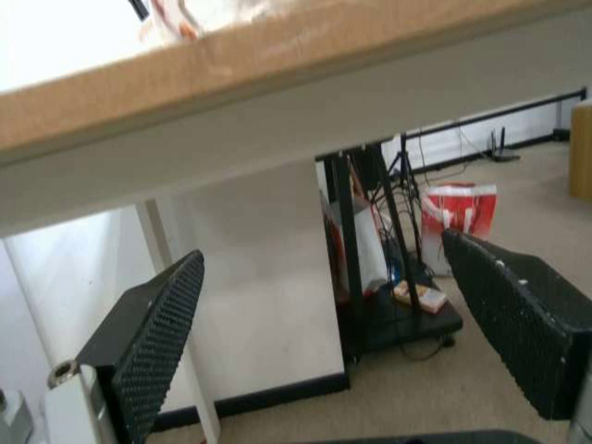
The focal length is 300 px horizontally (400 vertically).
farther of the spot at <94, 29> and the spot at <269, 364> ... spot at <269, 364>
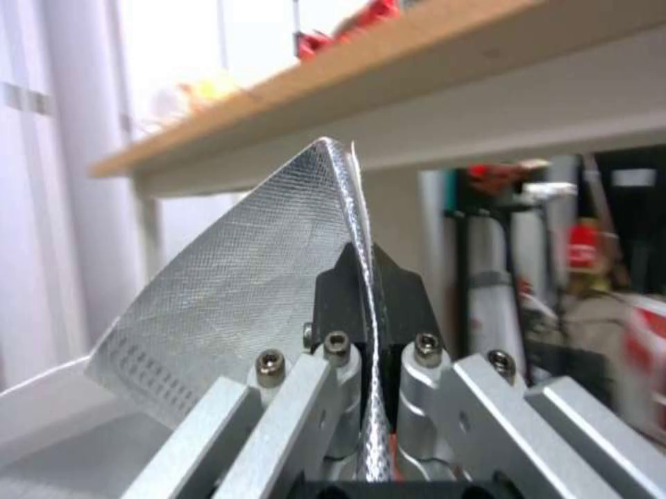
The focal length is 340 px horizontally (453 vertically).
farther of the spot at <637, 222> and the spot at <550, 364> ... spot at <637, 222>
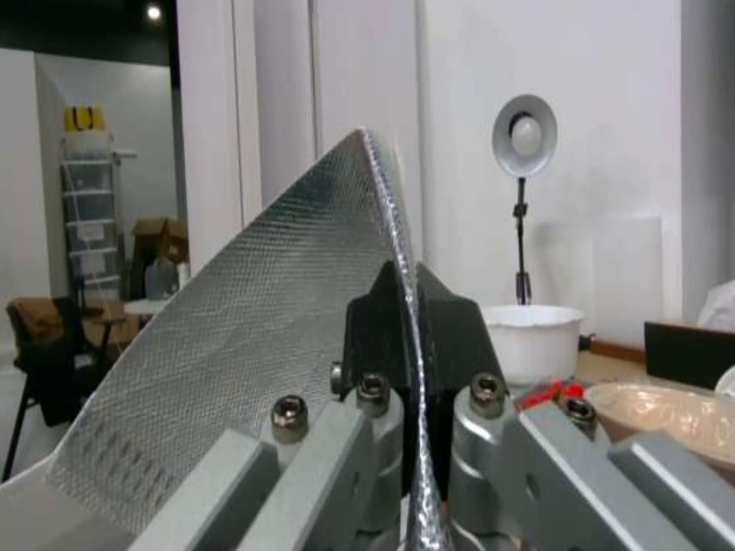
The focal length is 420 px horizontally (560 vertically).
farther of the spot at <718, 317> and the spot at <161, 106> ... spot at <161, 106>
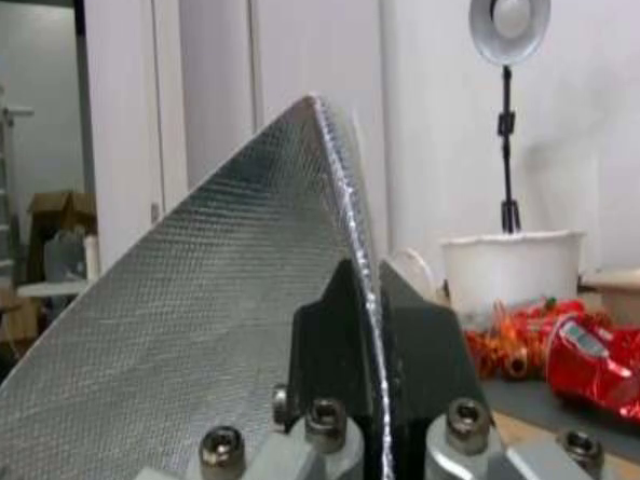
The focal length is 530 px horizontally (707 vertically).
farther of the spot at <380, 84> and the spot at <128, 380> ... spot at <380, 84>
